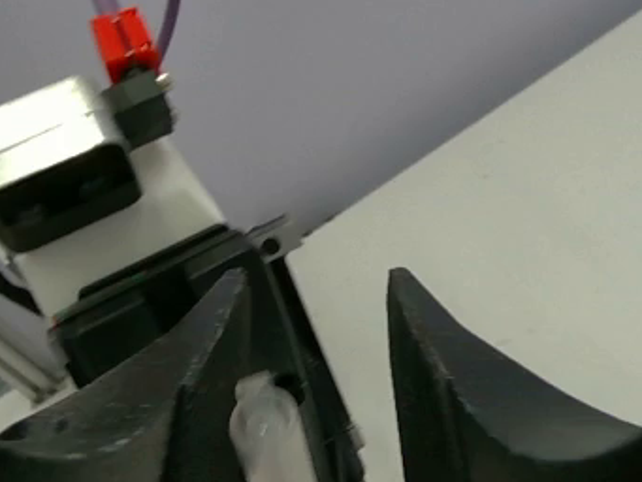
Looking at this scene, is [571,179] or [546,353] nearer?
[546,353]

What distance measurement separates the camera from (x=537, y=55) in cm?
81.8

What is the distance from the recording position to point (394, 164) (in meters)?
0.841

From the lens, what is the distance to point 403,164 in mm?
846

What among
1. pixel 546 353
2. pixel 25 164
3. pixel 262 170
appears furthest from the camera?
pixel 262 170

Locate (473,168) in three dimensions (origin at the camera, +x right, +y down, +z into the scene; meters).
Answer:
(0.154, -0.074, 0.746)

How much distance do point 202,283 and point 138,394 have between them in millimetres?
121

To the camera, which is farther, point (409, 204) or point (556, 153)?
point (409, 204)

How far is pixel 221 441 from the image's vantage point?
0.379 feet

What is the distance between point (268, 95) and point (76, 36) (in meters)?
0.196

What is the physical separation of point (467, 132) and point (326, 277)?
21.7 cm

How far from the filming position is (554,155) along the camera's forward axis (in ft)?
2.301

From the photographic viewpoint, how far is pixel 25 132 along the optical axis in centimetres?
17.8

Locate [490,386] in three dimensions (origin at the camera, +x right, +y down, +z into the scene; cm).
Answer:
(2.0, 1.7, 8.7)

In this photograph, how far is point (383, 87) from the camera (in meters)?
0.782

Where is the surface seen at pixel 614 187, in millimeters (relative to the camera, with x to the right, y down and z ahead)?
(256, -47, 640)

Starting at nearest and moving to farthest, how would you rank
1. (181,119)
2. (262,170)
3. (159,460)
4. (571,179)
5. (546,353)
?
(159,460), (546,353), (571,179), (181,119), (262,170)

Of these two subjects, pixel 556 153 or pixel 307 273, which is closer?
pixel 556 153

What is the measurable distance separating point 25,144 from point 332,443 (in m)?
0.123

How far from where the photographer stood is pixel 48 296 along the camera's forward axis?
0.705ft

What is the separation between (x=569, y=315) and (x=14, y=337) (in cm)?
58.0

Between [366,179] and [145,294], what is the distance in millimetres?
647

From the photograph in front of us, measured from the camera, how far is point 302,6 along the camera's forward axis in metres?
0.707
